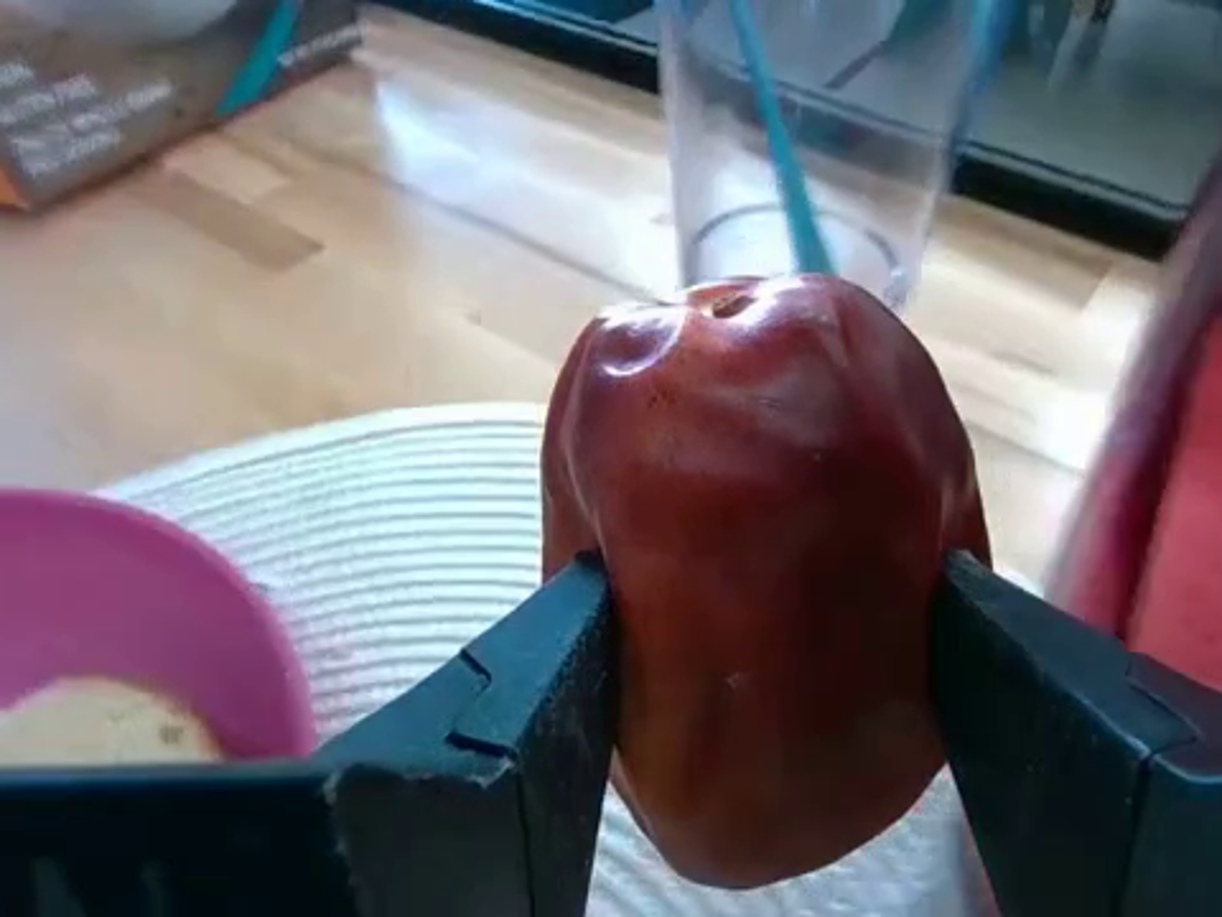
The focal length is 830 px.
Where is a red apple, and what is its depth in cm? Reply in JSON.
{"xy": [765, 574], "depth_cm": 9.1}
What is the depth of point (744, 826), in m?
0.096
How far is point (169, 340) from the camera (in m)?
0.278
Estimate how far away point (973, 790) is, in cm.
9.1
